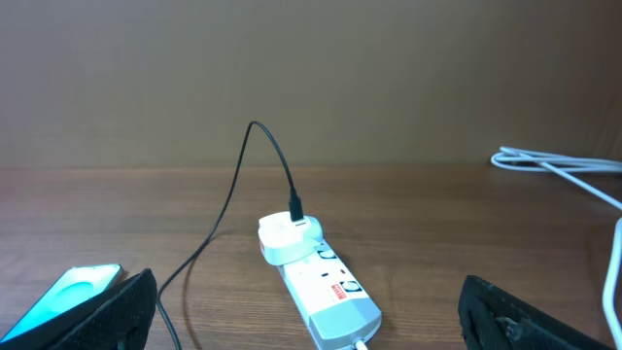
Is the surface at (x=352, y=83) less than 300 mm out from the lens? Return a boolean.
false
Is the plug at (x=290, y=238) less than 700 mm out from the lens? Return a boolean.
true
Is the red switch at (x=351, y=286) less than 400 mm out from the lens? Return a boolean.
true
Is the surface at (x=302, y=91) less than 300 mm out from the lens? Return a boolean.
false
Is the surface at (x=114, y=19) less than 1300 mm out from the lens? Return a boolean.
true
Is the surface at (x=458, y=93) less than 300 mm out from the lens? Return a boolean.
false
